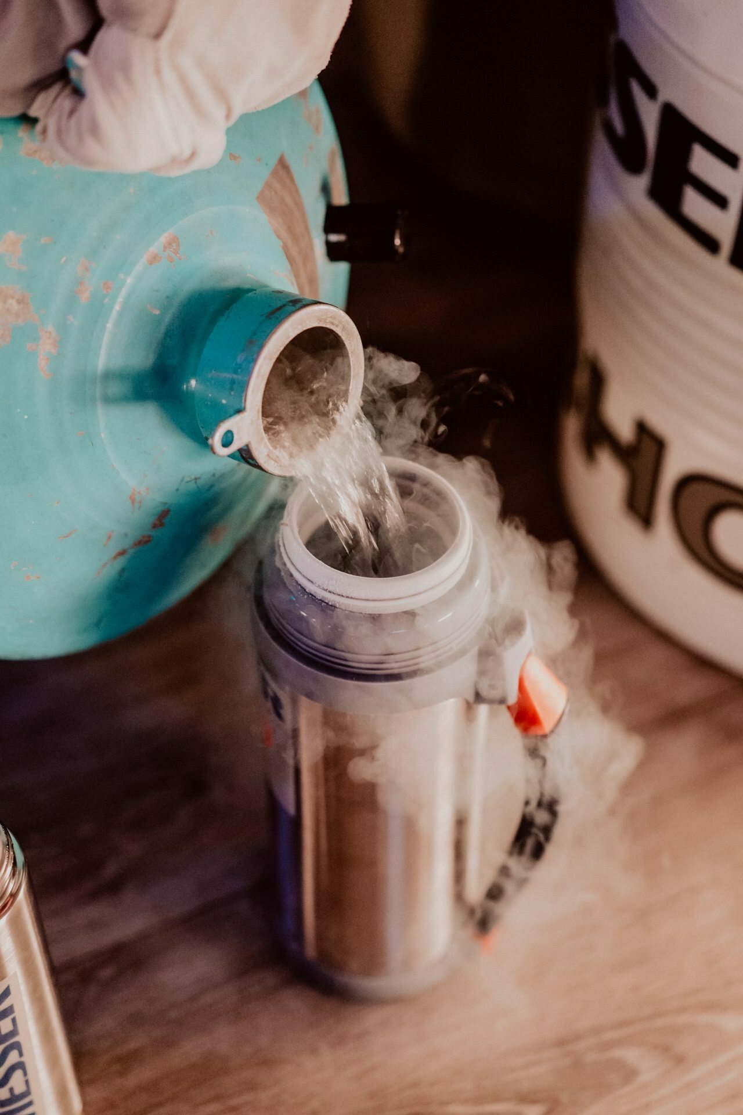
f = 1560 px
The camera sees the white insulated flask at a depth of 77 cm.
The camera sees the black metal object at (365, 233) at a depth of 83 cm.
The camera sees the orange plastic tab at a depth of 78 cm.
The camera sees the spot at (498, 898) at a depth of 89 cm.
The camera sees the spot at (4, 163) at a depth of 70 cm.
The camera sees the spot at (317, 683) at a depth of 74 cm.
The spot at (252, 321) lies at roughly 74 cm from the camera.
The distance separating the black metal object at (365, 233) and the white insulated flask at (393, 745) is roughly 27 cm.
